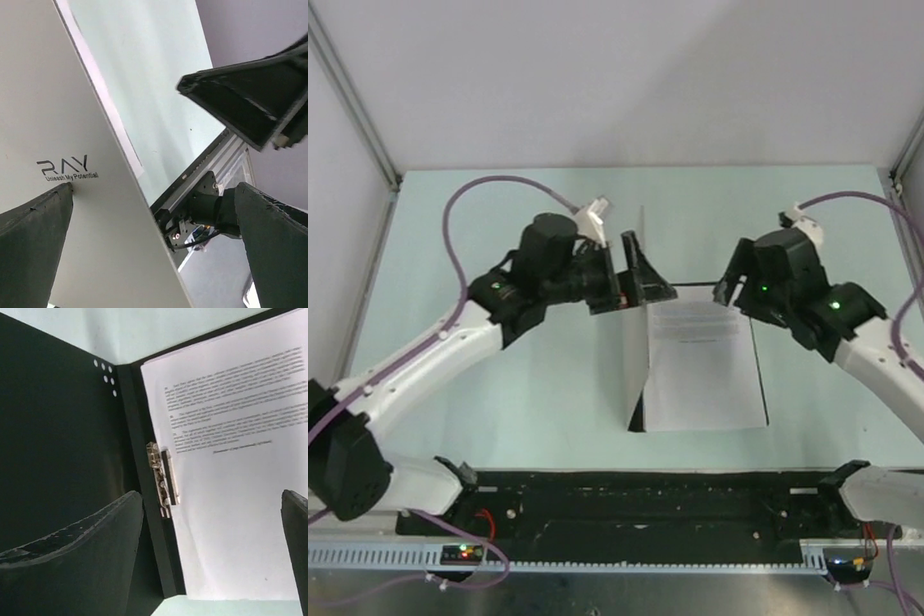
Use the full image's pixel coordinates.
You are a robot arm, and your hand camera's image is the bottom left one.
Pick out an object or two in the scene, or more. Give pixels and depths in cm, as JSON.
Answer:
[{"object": "folder", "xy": [19, 433], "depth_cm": 26.3}, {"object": "metal clip", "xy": [162, 479], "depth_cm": 38.7}]

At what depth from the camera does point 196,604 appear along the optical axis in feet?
1.24

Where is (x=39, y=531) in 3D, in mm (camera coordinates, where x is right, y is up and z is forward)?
(-88, -55, 259)

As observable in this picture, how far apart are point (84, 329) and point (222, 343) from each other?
0.21 metres

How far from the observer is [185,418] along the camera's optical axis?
359 millimetres

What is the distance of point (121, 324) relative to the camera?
1.311ft

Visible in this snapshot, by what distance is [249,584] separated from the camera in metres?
0.33

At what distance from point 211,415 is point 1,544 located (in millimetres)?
231

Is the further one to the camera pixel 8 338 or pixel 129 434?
pixel 129 434

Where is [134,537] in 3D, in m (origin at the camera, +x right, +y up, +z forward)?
(-0.008, -0.033, 0.138)

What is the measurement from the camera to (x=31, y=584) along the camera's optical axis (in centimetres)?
6.4

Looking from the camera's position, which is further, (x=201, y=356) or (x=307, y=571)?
(x=201, y=356)

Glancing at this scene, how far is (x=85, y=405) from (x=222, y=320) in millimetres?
175

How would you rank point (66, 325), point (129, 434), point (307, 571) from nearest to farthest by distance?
point (307, 571)
point (129, 434)
point (66, 325)

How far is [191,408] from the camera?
35.4 cm

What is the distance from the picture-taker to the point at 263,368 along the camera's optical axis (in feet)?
0.99

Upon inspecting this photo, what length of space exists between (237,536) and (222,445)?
107mm

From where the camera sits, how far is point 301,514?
0.348 ft
